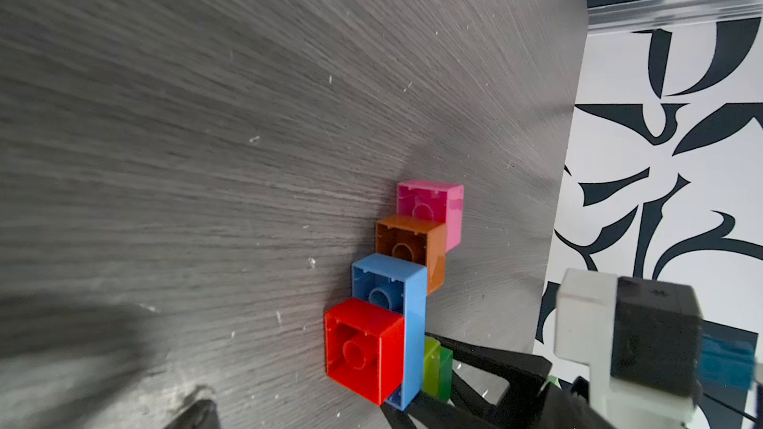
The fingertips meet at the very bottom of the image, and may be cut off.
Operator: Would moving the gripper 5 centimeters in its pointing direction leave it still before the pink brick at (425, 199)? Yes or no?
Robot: Yes.
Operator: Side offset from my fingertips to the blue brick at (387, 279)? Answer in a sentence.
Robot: I need to move sideways to line up with the blue brick at (387, 279), and the move is 0.3 centimeters right.
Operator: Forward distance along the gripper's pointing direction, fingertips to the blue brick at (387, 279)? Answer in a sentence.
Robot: Depth-wise, along the approach, the blue brick at (387, 279) lies in front of the fingers by 6.6 centimeters.
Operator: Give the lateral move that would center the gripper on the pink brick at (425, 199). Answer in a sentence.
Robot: The TCP must translate sideways to align with the pink brick at (425, 199), by 2.3 centimeters right.
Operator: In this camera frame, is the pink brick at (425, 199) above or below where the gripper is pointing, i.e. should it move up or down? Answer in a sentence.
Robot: In my own camera frame, to point at the pink brick at (425, 199) I have to go up.
